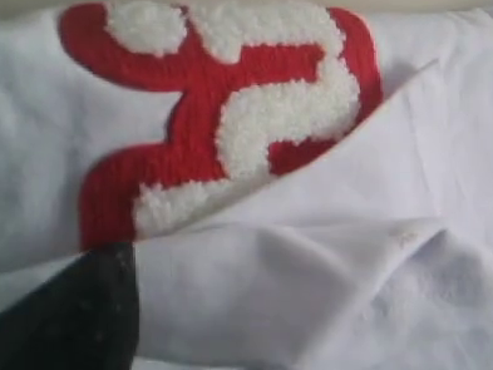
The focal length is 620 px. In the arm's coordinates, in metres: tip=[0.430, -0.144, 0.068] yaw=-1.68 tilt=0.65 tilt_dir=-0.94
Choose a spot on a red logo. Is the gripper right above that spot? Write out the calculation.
Red logo: pixel (223, 107)
Where the gripper would land: (254, 259)
Offset right in the image ≈ -0.007 m
Offset up in the image ≈ 0.038 m
Image right, in the arm's axes = (cos(yaw), sin(yaw)) = (cos(-1.68), sin(-1.68)) = (-0.109, -0.994)
Image up, in the arm's axes = (-sin(yaw), cos(yaw)) = (0.994, -0.109)
Move = offset right · image right + offset up · image up = -0.007 · (-0.109, -0.994) + 0.038 · (0.994, -0.109) = (0.039, 0.003) m
Target = tip + move = (0.430, -0.144) + (0.039, 0.003) = (0.469, -0.141) m
Distance to move = √(0.039² + 0.003²) = 0.039 m
Lined up (within 0.02 m)? 0.039 ≥ 0.02, so no
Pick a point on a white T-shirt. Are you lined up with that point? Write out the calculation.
White T-shirt: pixel (343, 289)
Where the gripper would land: (254, 259)
Offset right in the image ≈ 0.023 m
Offset up in the image ≈ -0.010 m
Image right, in the arm's axes = (cos(yaw), sin(yaw)) = (cos(-1.68), sin(-1.68)) = (-0.109, -0.994)
Image up, in the arm's axes = (-sin(yaw), cos(yaw)) = (0.994, -0.109)
Move = offset right · image right + offset up · image up = 0.023 · (-0.109, -0.994) + (-0.010) · (0.994, -0.109) = (-0.012, -0.022) m
Target = tip + move = (0.430, -0.144) + (-0.012, -0.022) = (0.418, -0.166) m
Distance to move = √((-0.012)² + (-0.022)²) = 0.025 m
Lined up (within 0.02 m)? 0.025 ≥ 0.02, so no
